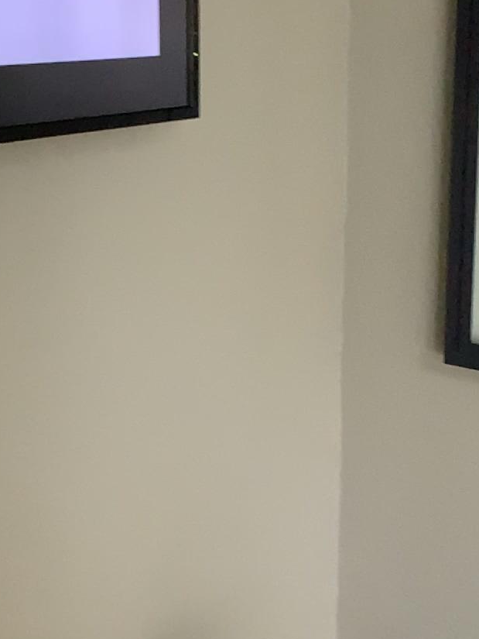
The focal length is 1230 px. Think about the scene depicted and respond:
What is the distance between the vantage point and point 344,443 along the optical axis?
2.61 m

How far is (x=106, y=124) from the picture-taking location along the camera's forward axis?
6.05ft

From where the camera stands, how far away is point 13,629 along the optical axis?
1.96 metres

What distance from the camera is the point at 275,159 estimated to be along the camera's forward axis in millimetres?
2319

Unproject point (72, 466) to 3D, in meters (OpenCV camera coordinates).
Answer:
(-0.27, 0.23, 2.00)

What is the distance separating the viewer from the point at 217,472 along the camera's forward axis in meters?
2.33

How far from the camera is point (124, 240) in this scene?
78.7 inches

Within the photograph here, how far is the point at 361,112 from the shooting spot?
7.89ft

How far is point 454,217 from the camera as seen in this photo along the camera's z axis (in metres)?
2.38

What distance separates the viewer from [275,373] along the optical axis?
95.9 inches

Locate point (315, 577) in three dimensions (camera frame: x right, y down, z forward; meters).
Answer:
(0.16, 0.55, 2.69)
